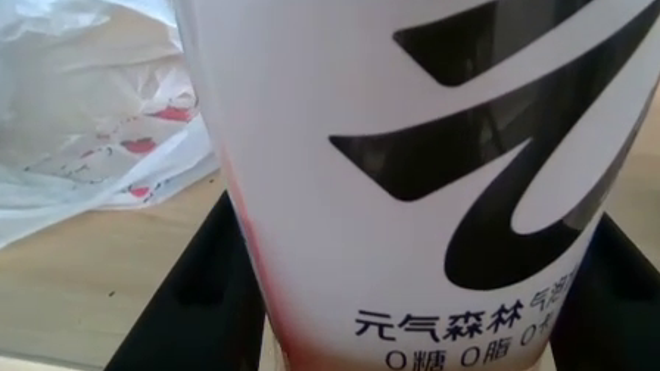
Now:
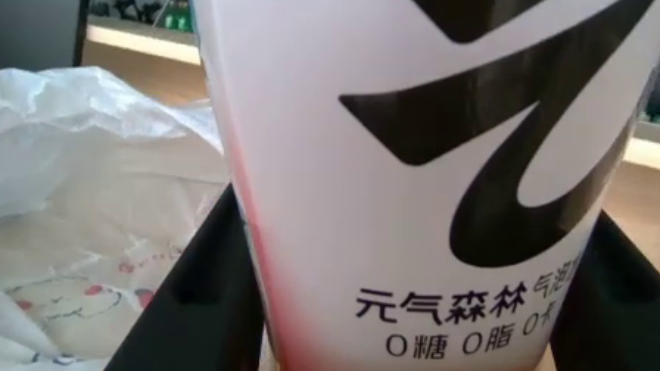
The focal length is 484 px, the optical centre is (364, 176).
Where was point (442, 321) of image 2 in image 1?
moved
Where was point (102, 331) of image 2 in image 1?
[111, 171]
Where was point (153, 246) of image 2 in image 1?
[117, 118]
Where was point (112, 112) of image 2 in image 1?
[39, 14]
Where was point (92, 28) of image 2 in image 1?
out of view
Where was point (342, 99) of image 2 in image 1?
moved
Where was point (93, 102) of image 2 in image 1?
[19, 9]
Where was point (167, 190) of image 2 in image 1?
[107, 78]
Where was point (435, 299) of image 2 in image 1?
moved
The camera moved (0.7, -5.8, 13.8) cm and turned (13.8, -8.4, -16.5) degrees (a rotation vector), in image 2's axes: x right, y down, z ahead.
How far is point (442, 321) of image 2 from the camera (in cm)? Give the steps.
In image 1: it moved, so can't triangulate
Depth ≈ 7.0 cm
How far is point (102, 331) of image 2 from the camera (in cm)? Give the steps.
In image 1: (111, 171)
Lens distortion: small
Without the rotation = (111, 171) rotated by (-13.8, 8.4, 16.5) degrees = (188, 226)
Disparity in y = 226 - 331 = -105 px
Pixels from centre = 226 - 176 = 50 px
Depth = (focal length · move down - pixels from centre · move ahead) / disparity = (484 · (-5.8) - 50 · 13.8) / (-105) = (-2807.2 - 690) / (-105) = -3497.2 / (-105) = 33.3 cm
